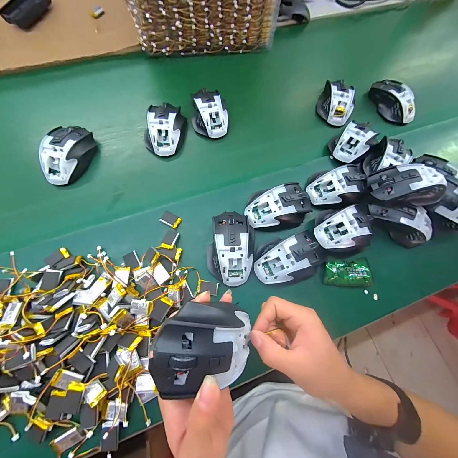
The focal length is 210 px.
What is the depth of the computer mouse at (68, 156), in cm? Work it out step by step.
Endpoints: (67, 126), (67, 185)
Physical size ≈ 10.5 cm
Size in pixels = 185 − 126 = 59 px
Depth = focal length × physical size ÷ size in pixels = 210 × 10.5 ÷ 59 = 37.4 cm
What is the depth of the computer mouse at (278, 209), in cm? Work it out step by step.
Endpoints: (244, 209), (312, 209)
Physical size ≈ 11.5 cm
Size in pixels = 312 − 244 = 68 px
Depth = focal length × physical size ÷ size in pixels = 210 × 11.5 ÷ 68 = 35.5 cm
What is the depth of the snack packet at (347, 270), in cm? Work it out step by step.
Endpoints: (324, 272), (371, 272)
Physical size ≈ 7.9 cm
Size in pixels = 371 − 324 = 47 px
Depth = focal length × physical size ÷ size in pixels = 210 × 7.9 ÷ 47 = 35.3 cm
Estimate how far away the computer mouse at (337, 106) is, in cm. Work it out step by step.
Endpoints: (336, 80), (336, 127)
Physical size ≈ 10.2 cm
Size in pixels = 127 − 80 = 47 px
Depth = focal length × physical size ÷ size in pixels = 210 × 10.2 ÷ 47 = 45.6 cm
